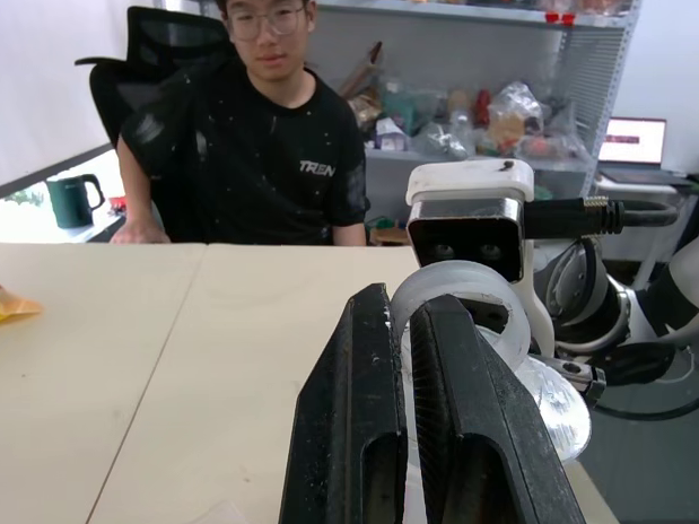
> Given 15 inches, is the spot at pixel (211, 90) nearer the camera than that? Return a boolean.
false
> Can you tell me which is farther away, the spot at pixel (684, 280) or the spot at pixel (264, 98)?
the spot at pixel (264, 98)
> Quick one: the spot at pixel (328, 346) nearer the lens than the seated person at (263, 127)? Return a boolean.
true
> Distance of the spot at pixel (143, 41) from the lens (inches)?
39.2 inches
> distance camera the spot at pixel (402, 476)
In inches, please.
2.4 inches
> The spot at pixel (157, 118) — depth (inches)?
35.1 inches
